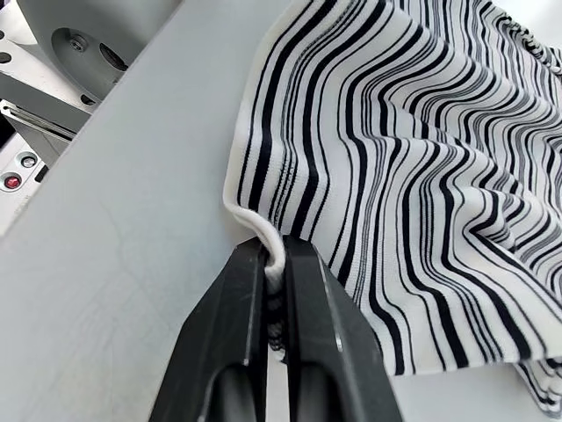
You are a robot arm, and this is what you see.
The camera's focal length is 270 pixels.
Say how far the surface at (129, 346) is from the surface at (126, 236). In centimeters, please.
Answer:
3.7cm
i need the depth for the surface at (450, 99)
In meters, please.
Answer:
0.143m
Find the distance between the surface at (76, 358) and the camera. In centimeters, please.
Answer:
8.3cm
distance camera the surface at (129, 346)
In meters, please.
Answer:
0.087m
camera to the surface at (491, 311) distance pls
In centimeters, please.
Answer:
10.1cm
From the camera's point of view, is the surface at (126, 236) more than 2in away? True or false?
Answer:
True
